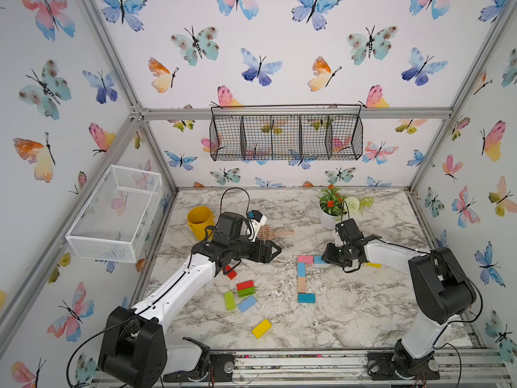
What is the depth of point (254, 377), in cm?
74.3
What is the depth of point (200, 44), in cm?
80.2
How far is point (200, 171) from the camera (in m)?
1.202
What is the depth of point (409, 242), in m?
1.043
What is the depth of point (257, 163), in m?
1.166
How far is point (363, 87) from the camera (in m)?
0.909
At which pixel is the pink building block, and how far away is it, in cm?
(308, 259), 97.9 cm
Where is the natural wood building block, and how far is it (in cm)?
(302, 281), 92.3 cm
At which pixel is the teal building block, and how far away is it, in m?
(303, 298), 0.896 m
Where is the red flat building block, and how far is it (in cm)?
(246, 284), 92.5 cm
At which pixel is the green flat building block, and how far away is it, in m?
(247, 292), 0.887 m
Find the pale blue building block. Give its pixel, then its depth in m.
(248, 303), 0.880 m
